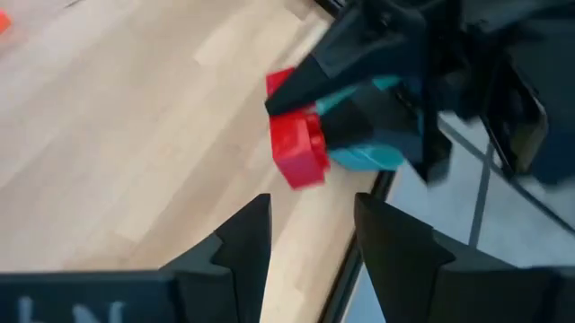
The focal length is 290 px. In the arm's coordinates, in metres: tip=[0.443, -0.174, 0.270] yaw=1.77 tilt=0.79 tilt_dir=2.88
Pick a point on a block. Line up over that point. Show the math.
Block: at (296, 149)
Where the gripper would land: (199, 244)
Error right in the image ≈ 0.004 m
Error up in the image ≈ 0.032 m
Image right, in the arm's axes = (cos(yaw), sin(yaw)) = (cos(1.77), sin(1.77)) = (-0.198, 0.980)
Image up, in the arm's axes = (-sin(yaw), cos(yaw)) = (-0.980, -0.198)
Move = error right × image right + error up × image up = 0.004 × (-0.198, 0.980) + 0.032 × (-0.980, -0.198) = (-0.032, -0.002) m
Target = tip + move = (0.443, -0.174) + (-0.032, -0.002) = (0.411, -0.176) m
Distance to move = √((-0.032)² + (-0.002)²) = 0.032 m
Lined up before moving (within 0.02 m)? 0.032 ≥ 0.02, so no
